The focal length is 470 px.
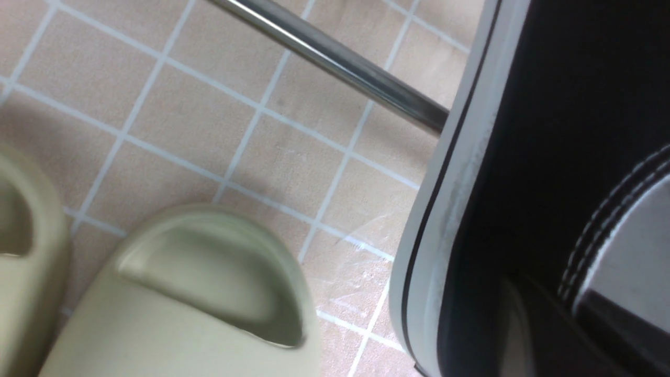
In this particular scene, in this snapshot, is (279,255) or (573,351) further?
(279,255)

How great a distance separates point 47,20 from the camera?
8.43 inches

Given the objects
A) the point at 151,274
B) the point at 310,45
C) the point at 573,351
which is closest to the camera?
the point at 573,351

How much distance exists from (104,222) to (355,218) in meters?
0.12

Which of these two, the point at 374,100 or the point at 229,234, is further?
the point at 229,234

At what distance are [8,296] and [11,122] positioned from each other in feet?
0.28

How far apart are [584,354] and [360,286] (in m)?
0.16

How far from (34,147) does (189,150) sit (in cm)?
6.6

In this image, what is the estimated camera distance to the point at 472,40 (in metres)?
0.26

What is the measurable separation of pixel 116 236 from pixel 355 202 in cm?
11.2

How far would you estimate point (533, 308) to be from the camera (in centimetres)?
9.6

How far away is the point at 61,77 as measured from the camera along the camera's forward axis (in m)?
0.21

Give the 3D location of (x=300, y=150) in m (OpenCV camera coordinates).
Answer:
(-0.017, -0.021, 0.233)

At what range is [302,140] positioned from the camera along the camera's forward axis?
0.23 meters

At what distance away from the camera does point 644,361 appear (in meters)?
0.08

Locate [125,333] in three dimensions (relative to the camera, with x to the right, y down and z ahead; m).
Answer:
(-0.071, 0.048, 0.162)

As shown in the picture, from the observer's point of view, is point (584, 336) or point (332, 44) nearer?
point (584, 336)

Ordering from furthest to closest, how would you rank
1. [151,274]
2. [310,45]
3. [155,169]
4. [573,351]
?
1. [155,169]
2. [151,274]
3. [310,45]
4. [573,351]

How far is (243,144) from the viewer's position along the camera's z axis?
0.23 metres

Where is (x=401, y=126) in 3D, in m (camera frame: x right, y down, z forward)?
(0.035, -0.034, 0.246)

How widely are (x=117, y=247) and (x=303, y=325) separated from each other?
0.08m

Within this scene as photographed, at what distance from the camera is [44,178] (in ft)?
0.66

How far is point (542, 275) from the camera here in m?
0.11
